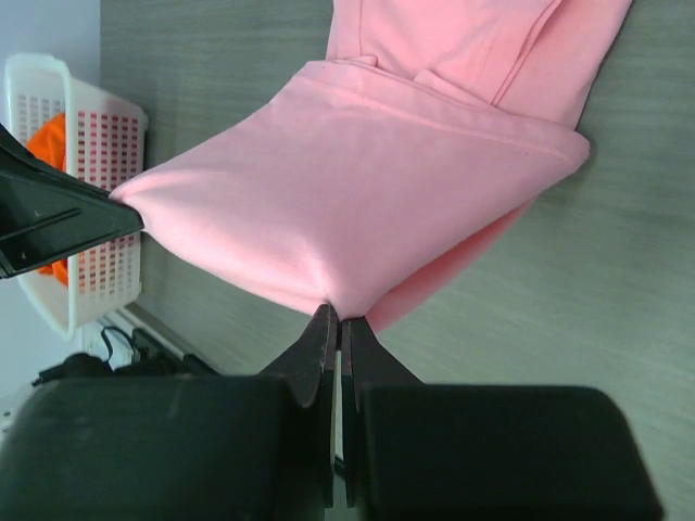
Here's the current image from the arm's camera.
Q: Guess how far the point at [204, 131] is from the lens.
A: 19.1 inches
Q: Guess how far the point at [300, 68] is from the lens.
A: 15.1 inches
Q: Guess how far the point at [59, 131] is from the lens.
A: 24.0 inches
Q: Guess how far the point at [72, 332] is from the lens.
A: 21.7 inches
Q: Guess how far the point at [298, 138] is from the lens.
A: 11.8 inches
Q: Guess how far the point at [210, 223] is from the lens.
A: 8.3 inches
